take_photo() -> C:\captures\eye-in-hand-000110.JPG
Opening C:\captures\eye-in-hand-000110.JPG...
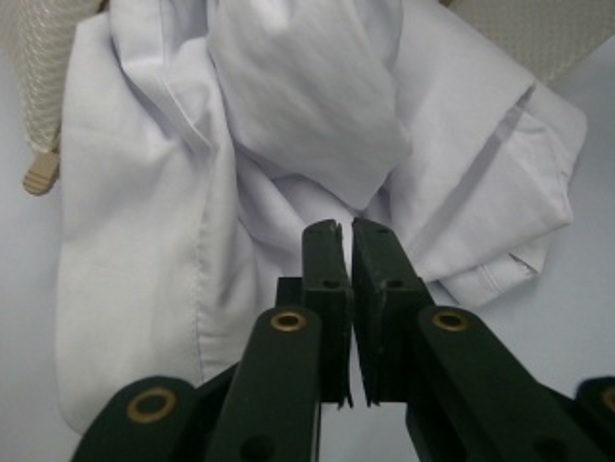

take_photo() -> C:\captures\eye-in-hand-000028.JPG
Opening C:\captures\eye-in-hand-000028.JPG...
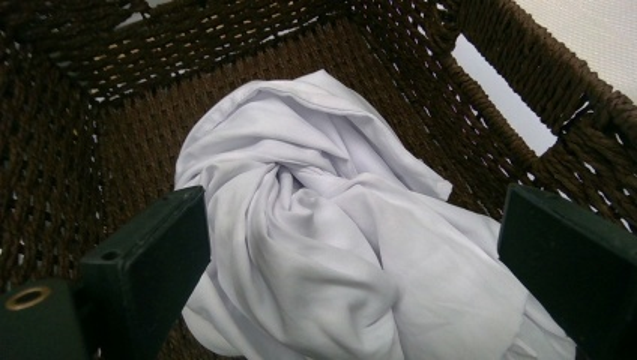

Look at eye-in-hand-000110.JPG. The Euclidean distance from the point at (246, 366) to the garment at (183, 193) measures 54 mm.
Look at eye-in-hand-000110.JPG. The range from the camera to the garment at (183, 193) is 101 mm.
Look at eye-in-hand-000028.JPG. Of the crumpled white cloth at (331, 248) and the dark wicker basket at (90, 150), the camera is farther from the dark wicker basket.
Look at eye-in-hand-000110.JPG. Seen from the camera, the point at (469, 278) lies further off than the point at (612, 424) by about 106 mm.
